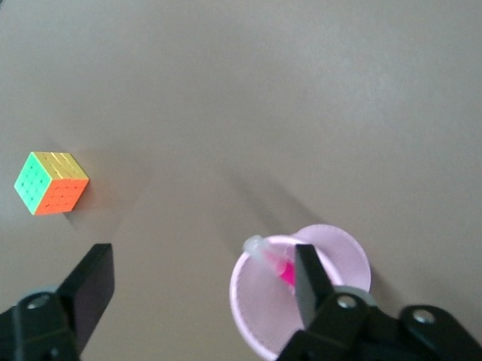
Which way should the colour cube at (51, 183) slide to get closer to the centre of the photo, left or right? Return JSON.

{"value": "right"}

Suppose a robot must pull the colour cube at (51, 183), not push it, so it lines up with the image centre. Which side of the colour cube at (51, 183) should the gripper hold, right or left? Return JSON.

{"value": "right"}

